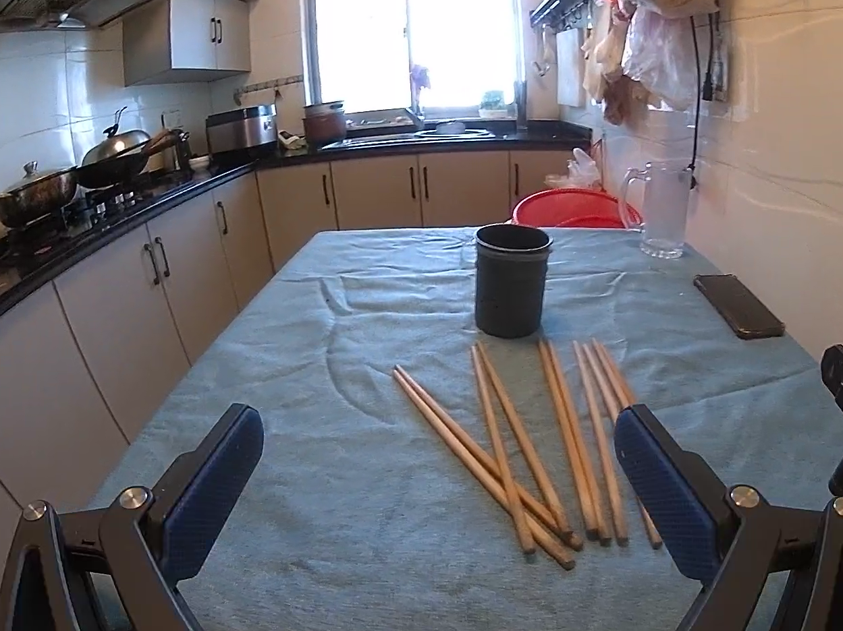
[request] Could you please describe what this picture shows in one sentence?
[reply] A gripper with two dark jaws reaches over a cloth-covered table in a kitchen, where wooden chopsticks, a dark cylindrical container, a phone and a clear mug are laid out.
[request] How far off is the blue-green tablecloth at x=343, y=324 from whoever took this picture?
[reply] About 18.2 inches
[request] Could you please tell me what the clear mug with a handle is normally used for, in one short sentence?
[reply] It is normally used for holding drinks.
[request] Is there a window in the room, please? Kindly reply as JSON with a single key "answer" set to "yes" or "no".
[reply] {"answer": "yes"}
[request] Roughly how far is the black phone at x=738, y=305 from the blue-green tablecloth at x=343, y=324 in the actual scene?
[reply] About 19.7 inches
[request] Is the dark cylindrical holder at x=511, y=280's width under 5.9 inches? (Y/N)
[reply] Y
